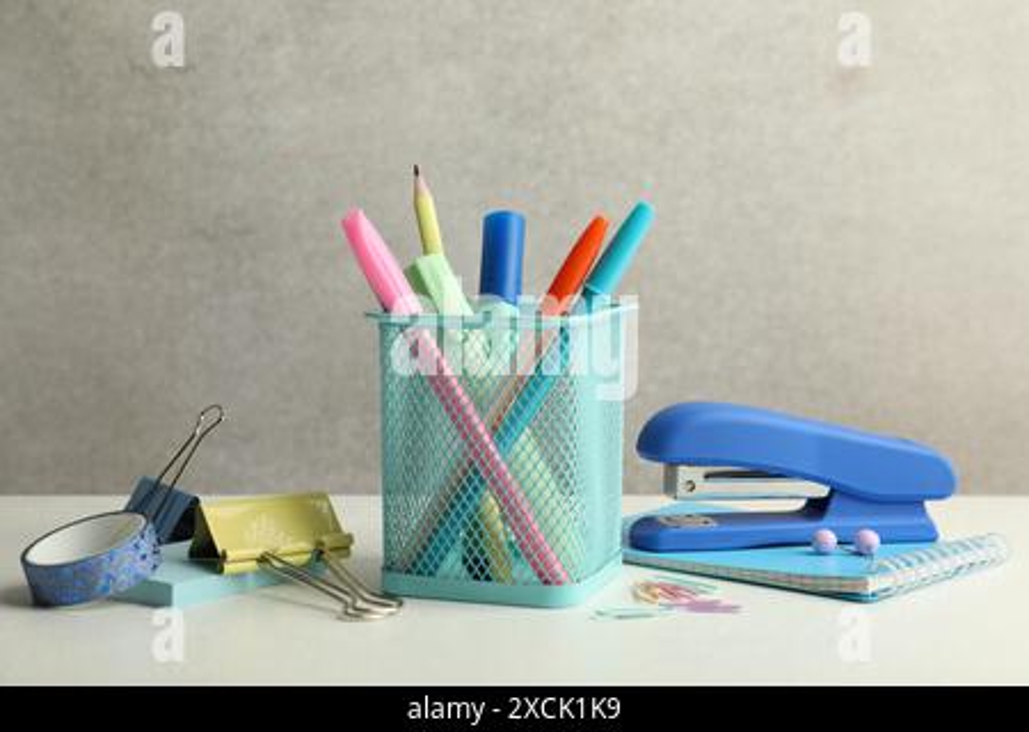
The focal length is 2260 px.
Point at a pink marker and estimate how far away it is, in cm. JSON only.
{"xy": [449, 392], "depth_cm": 74.4}
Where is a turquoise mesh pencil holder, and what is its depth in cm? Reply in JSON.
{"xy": [533, 442], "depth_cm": 74.9}
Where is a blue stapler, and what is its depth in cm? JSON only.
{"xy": [780, 472], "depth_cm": 82.4}
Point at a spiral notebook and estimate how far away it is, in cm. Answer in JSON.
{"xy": [828, 568], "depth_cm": 78.7}
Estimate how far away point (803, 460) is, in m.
0.825
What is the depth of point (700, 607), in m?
0.756
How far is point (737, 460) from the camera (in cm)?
81.4
